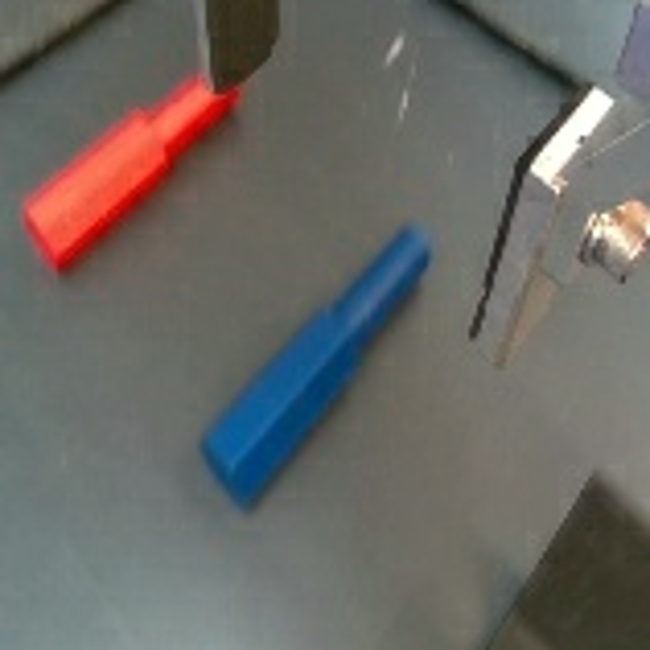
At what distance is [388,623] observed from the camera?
0.20 metres

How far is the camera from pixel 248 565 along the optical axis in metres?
0.20

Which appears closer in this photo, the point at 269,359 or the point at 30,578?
the point at 30,578

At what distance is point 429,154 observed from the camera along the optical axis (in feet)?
0.93

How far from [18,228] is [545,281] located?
8.50 inches

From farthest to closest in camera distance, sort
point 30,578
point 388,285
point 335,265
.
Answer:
point 335,265 > point 388,285 > point 30,578

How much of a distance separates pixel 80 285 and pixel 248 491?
0.320 ft

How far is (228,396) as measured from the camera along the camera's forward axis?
229 mm

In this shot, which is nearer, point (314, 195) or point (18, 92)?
point (314, 195)

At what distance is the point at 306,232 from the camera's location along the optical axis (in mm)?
263

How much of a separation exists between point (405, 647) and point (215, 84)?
134 millimetres

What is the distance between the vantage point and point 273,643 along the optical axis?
0.638ft

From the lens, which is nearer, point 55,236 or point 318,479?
point 318,479

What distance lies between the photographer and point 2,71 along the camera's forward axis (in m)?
0.29

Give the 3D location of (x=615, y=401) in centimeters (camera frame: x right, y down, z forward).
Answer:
(10.5, 2.1, 23.4)

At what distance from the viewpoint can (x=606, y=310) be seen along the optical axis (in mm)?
251

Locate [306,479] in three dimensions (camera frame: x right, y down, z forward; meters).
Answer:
(-0.006, 0.039, 0.217)

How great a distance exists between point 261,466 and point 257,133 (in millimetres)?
128

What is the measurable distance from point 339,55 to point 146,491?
0.18m

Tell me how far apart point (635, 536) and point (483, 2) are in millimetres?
218

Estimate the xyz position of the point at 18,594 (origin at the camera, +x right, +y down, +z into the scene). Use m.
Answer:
(-0.094, 0.062, 0.197)

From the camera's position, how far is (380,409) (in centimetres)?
22.9

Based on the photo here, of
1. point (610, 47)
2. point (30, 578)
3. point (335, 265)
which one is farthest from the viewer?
point (610, 47)
